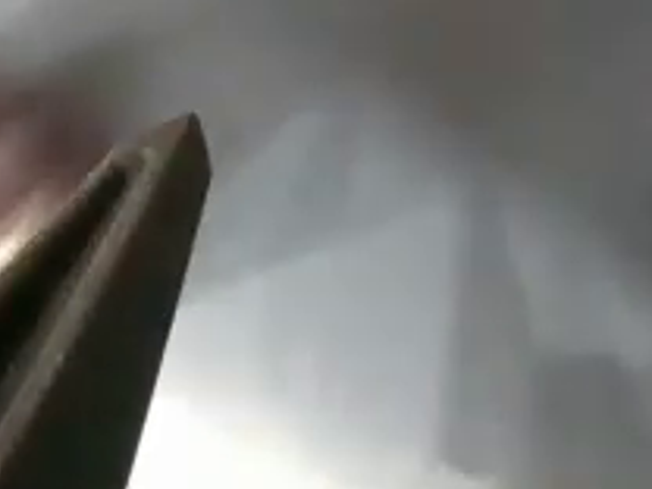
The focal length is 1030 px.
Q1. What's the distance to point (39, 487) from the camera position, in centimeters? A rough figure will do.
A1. The depth is 8 centimeters.

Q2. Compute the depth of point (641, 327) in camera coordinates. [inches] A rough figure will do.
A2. About 10 inches.

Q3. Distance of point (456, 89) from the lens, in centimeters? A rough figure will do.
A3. Its depth is about 30 centimeters.

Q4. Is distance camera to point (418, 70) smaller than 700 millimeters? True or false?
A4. True

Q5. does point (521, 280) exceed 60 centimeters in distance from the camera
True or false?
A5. False

